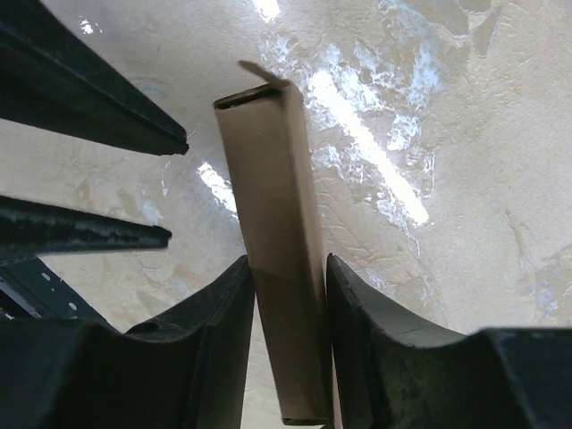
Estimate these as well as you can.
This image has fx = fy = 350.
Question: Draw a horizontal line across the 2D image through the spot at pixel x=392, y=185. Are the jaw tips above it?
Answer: No.

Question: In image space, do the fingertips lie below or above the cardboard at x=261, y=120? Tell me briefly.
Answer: The fingertips appear below the cardboard at x=261, y=120 in the photo.

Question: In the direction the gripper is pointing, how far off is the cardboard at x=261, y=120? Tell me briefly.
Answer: Around 0.4 in to go.

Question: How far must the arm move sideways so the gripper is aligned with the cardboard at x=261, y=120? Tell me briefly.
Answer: Looks like 0.3 in left.

